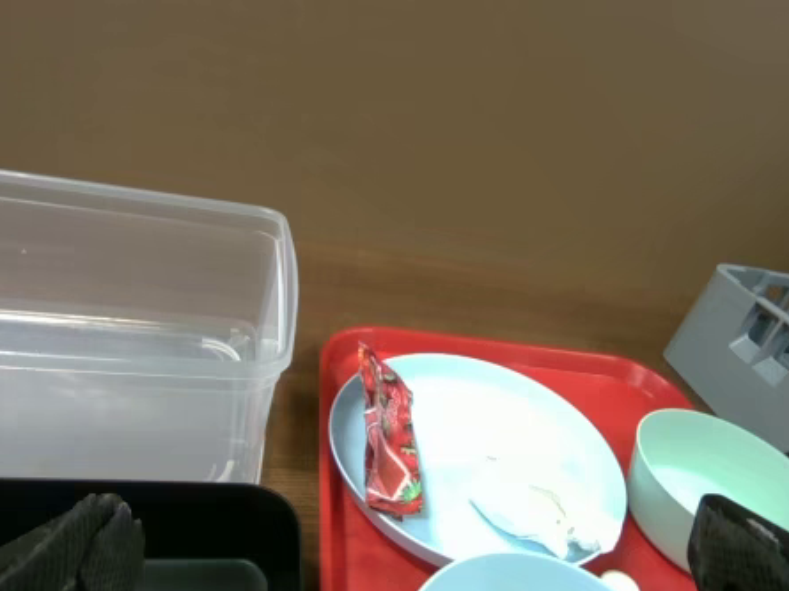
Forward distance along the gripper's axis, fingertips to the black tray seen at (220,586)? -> Around 10.9 cm forward.
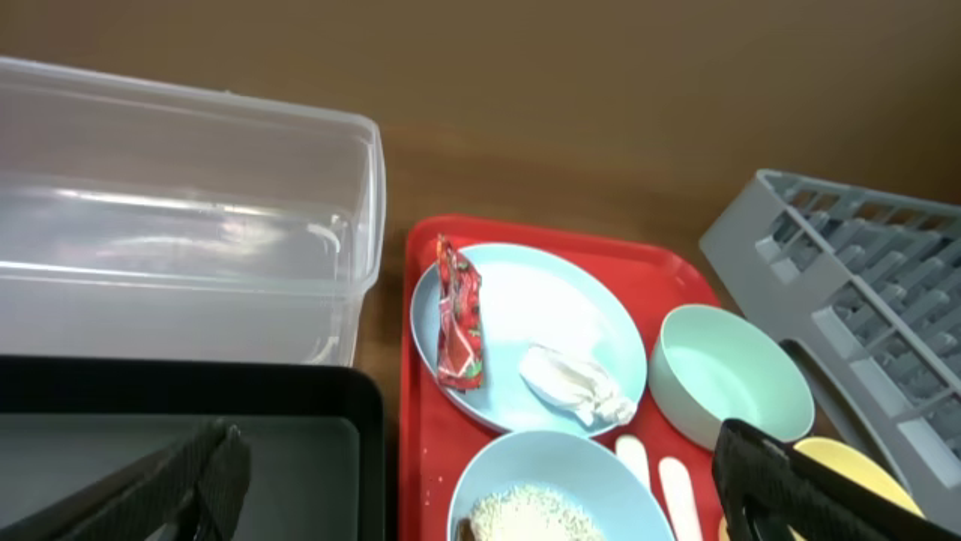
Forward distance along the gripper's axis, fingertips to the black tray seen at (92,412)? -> Around 13.2 cm forward.
